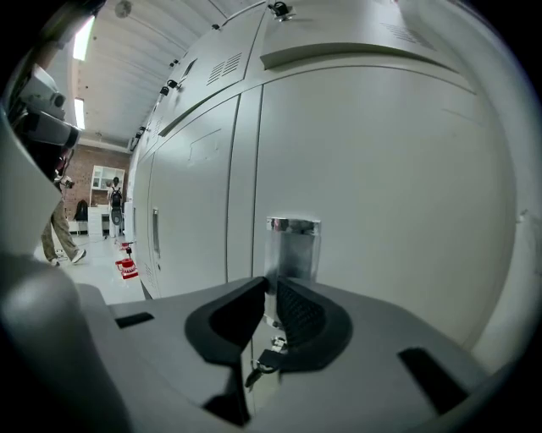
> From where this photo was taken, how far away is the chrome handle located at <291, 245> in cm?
10.2
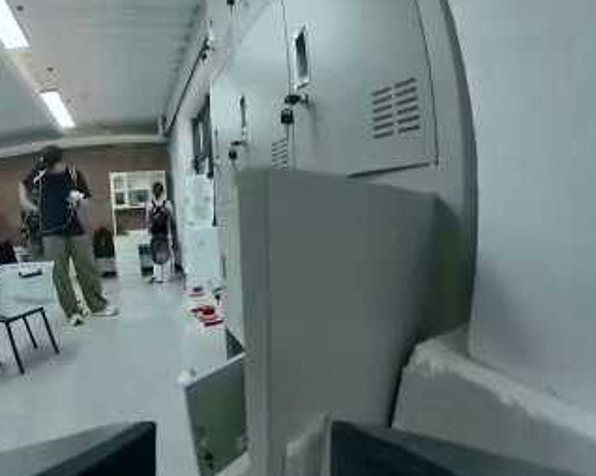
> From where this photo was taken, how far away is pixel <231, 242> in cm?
89.6
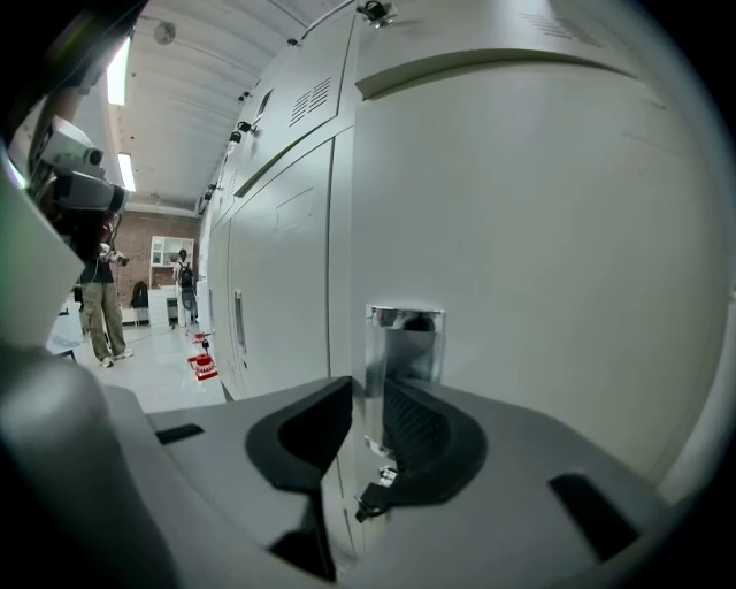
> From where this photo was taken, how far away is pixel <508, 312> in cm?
8.4
